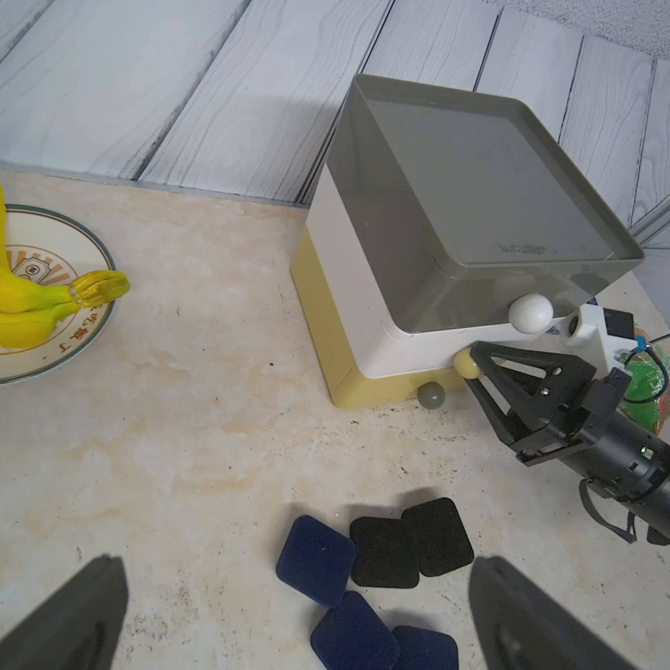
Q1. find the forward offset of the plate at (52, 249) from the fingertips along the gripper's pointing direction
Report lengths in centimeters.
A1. Measured along the approach axis, the fingertips are short of the plate by 33.3 centimetres.

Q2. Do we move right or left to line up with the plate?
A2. Relative to the end effector, the plate falls on the left.

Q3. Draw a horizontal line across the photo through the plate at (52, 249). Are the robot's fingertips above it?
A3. No.

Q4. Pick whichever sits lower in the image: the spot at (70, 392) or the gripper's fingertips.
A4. In the image, the gripper's fingertips appear lower than the spot at (70, 392).

